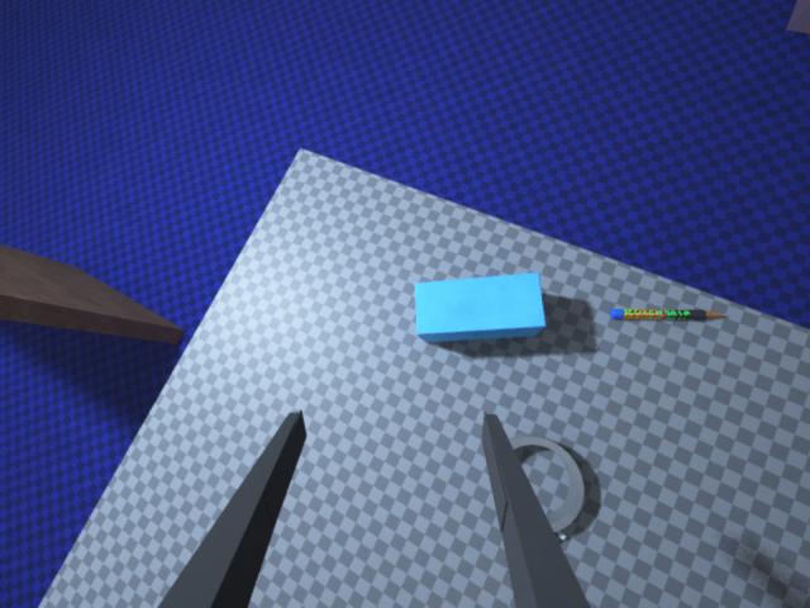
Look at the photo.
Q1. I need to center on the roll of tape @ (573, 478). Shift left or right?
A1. right

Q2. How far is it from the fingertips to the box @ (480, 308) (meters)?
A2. 0.243 m

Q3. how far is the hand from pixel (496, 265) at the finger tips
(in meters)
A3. 0.342 m

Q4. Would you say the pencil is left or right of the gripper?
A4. right

